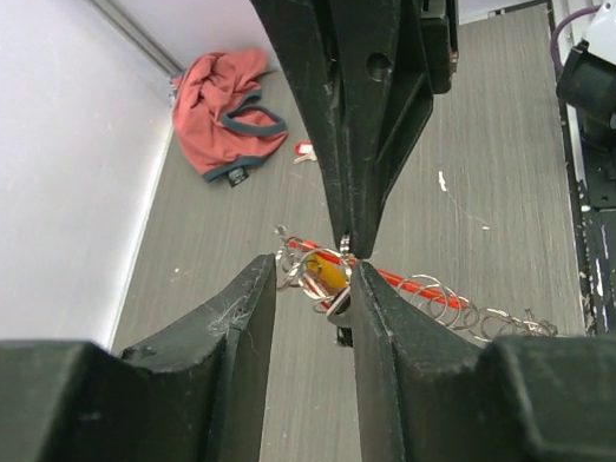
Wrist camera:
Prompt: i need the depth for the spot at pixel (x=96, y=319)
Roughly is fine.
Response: 31 in.

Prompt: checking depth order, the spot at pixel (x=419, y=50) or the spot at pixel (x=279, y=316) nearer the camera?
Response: The spot at pixel (x=419, y=50).

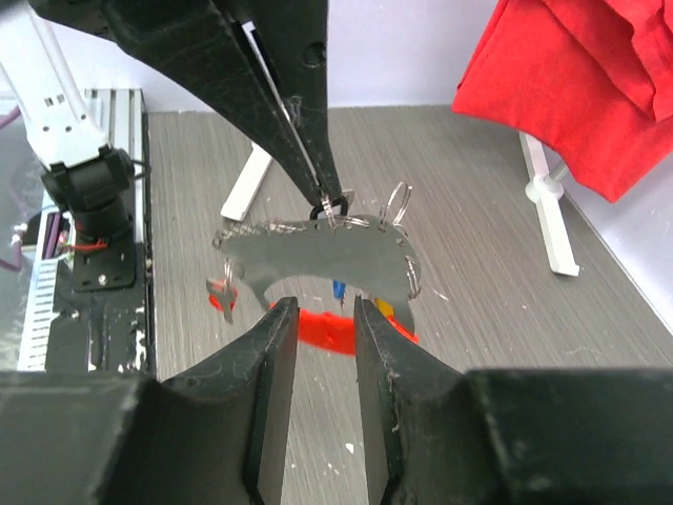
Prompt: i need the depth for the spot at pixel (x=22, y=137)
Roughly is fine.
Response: 25 in.

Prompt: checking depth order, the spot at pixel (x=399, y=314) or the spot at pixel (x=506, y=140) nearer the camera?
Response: The spot at pixel (x=399, y=314).

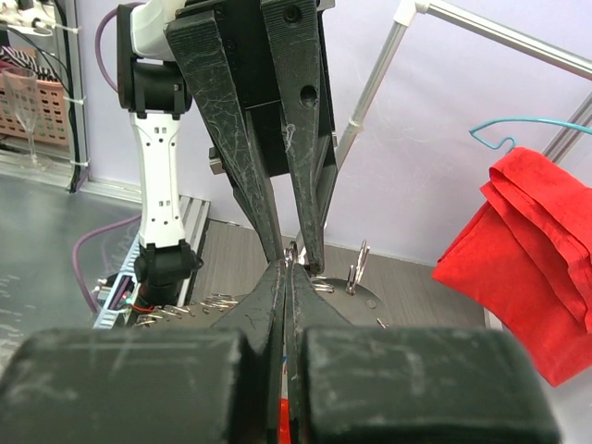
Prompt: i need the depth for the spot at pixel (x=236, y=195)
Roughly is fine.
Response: 7 in.

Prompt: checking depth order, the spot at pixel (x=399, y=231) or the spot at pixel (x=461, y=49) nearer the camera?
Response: The spot at pixel (x=461, y=49).

